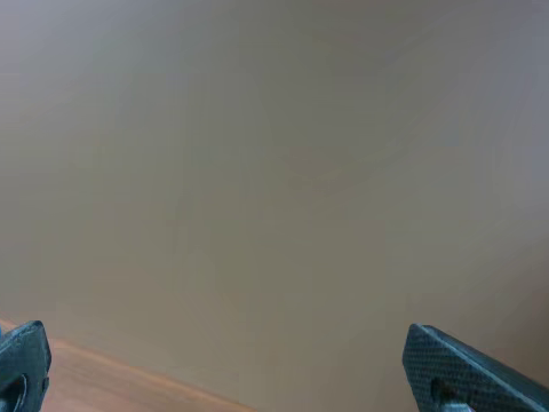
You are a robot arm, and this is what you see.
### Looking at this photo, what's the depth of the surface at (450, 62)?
about 581 millimeters

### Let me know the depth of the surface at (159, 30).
about 623 millimeters

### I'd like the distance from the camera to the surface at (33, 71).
about 650 millimeters

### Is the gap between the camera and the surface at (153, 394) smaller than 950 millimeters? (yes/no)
yes

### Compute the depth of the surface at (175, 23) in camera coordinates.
about 620 millimeters

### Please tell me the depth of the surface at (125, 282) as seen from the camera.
about 654 millimeters

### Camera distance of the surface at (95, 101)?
about 642 millimeters

